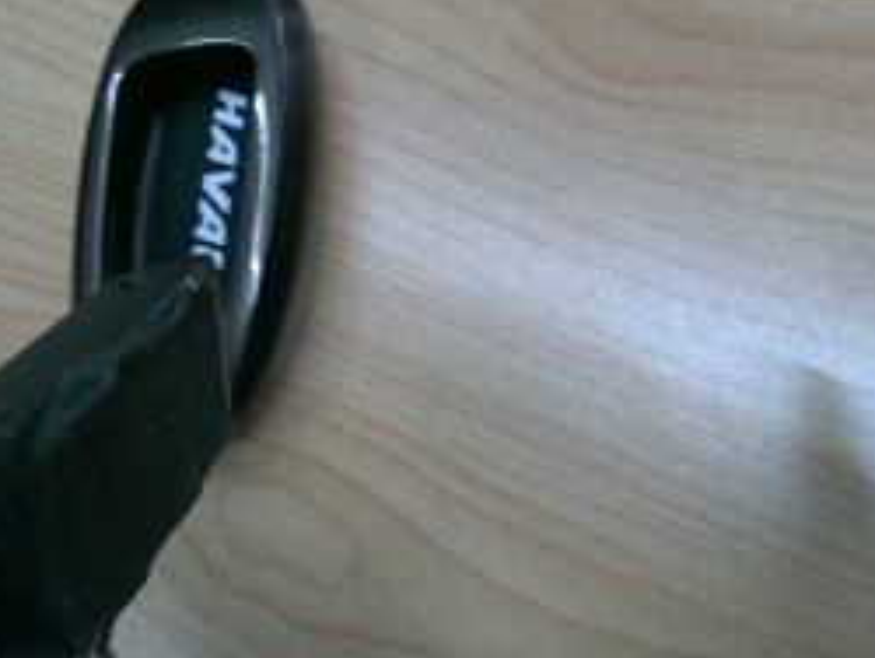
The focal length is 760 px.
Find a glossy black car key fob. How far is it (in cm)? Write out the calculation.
Position in the image: (194, 180)
Opposite edges: (96, 100), (312, 122)
Size in pixels = sqrt((312 - 96)**2 + (122 - 100)**2) = 217 px
Actual size ~ 3.9 cm
Distance = focal length * actual size / size in pixels = 760 * 3.9 / 217 = 13.7 cm
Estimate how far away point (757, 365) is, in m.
0.120
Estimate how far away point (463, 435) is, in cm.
12.1
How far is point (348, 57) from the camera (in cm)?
15.4
